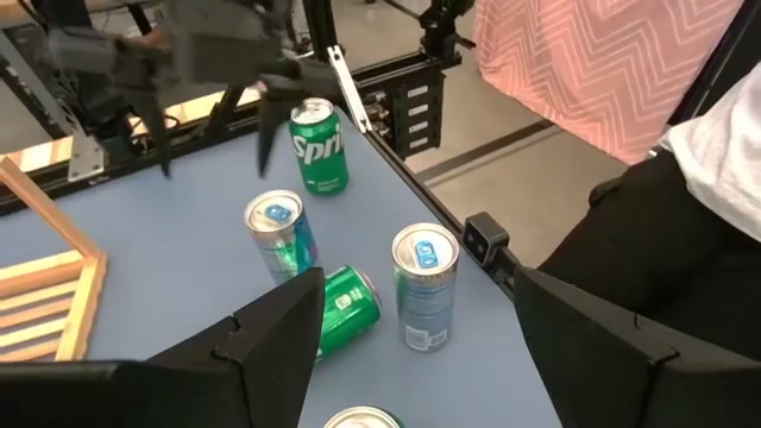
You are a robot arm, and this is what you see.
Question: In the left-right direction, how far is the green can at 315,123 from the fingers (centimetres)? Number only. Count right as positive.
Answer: -9.4

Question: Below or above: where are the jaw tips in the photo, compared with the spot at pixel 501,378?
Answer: Above

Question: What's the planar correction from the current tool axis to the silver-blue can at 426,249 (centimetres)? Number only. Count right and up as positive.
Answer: (+2.3, -7.3)

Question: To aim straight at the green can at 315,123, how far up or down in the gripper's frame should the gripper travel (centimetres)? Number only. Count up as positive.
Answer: +0.4

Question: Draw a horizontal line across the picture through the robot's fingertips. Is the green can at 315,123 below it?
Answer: No

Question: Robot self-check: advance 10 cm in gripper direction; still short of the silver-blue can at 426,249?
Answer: Yes

